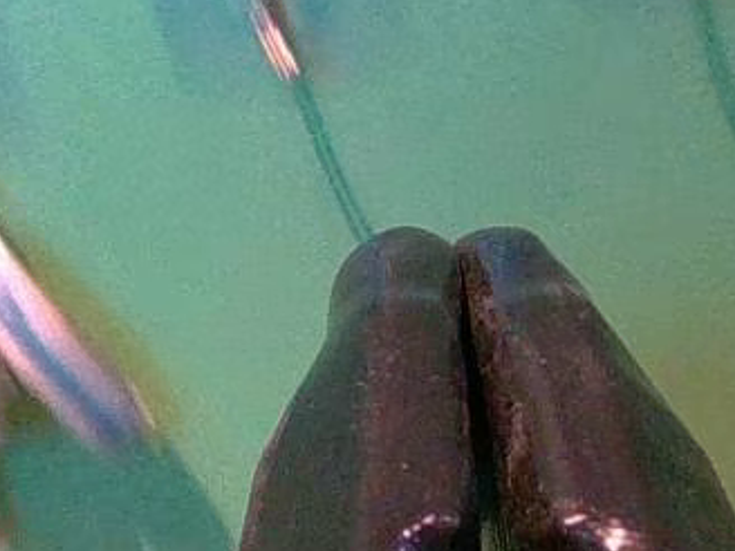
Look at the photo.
Input: What's the distance between the point at [196, 498] and the point at [561, 198]? Report lengths in centimeters. Roughly is fine.
Output: Roughly 12 cm
Input: What's the distance between the point at [453, 115] and the point at [303, 231]? Report lengths in centimeters. Roughly is fine.
Output: Roughly 4 cm
Input: What's the distance between the point at [287, 5] and the point at [267, 142]? Report lengths in centimeters. Roughly is fine.
Output: Roughly 3 cm
Input: Need depth of the point at [287, 5] from the camera. Report lengths in centimeters. Roughly is fine.
Output: Roughly 19 cm
Input: Of the point at [561, 198] and the point at [196, 498], which one is farther from the camera?
Output: The point at [196, 498]
Input: distance camera the point at [303, 231]
Report lengths in centimeters. Roughly is fine.
Output: Roughly 20 cm
Input: Give the depth of the point at [453, 115] relative to the camera. Report lengths in centimeters. Roughly is fine.
Output: Roughly 19 cm
Input: i need the depth for the point at [267, 142]
Report lengths in centimeters. Roughly is fine.
Output: Roughly 20 cm
